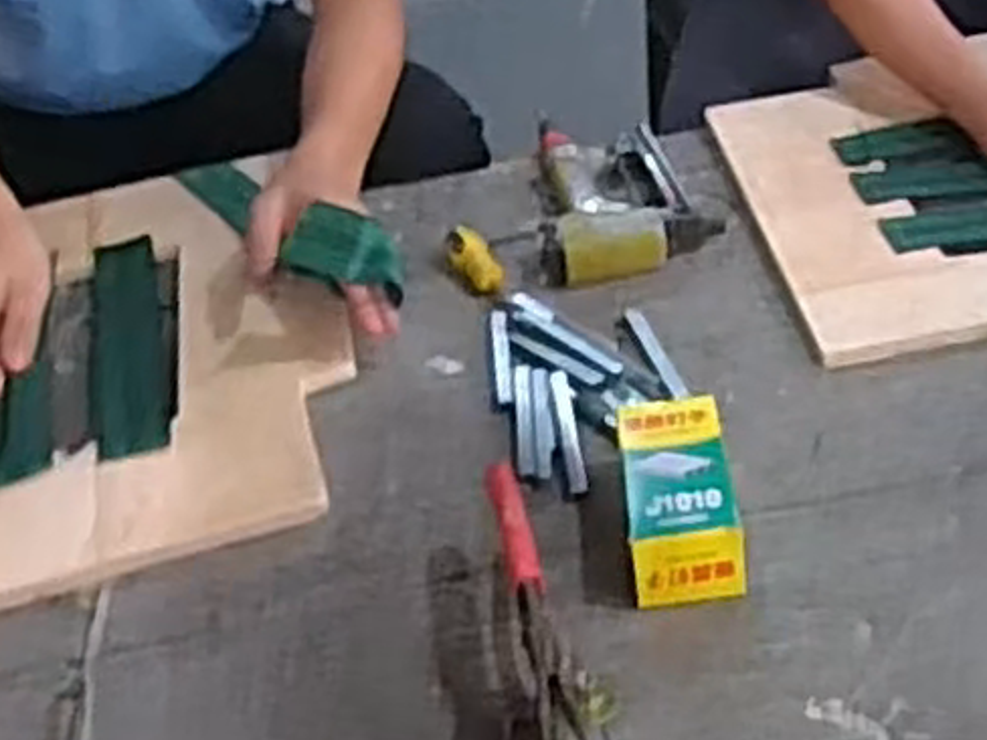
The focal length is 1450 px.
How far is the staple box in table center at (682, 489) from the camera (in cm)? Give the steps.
Endpoints: (666, 400), (695, 605)
Real size ≈ 12.4 cm
Apparent size = √((695 − 666)² + (605 − 400)²) = 207 px
Depth = focal length × real size ÷ apparent size = 1450 × 12.4 ÷ 207 = 86.9 cm
